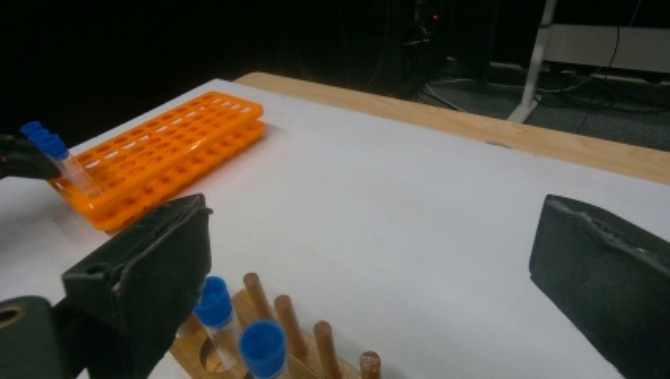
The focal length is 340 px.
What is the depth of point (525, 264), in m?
0.278
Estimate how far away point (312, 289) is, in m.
0.285
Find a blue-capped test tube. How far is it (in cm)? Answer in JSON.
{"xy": [48, 141], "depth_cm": 30.2}
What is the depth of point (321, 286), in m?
0.286
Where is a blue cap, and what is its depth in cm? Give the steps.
Position in the image: (261, 340)
Edge pixels: (239, 348), (285, 348)
Apparent size = 285 − 239 = 46 px
Real size ≈ 1.6 cm
Depth = focal length × real size ÷ apparent size = 340 × 1.6 ÷ 46 = 11.8 cm
